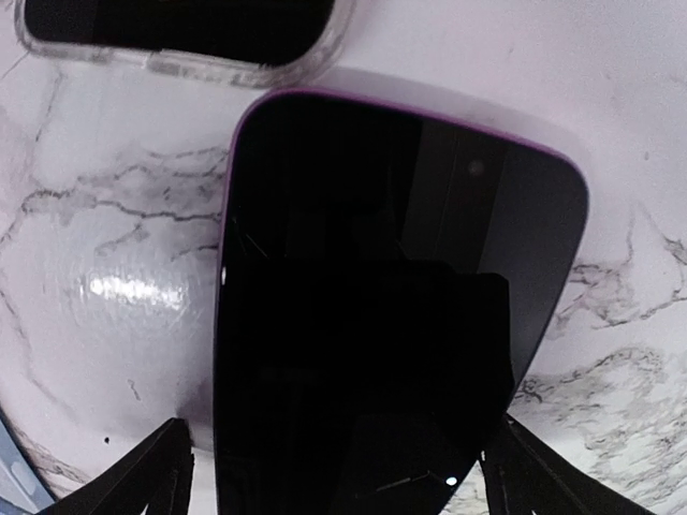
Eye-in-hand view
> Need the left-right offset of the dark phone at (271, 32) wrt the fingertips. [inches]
left 0.5 in
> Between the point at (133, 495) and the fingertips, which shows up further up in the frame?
the fingertips
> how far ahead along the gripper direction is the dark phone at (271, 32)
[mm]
approx. 13 mm
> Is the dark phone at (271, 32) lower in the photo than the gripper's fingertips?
no
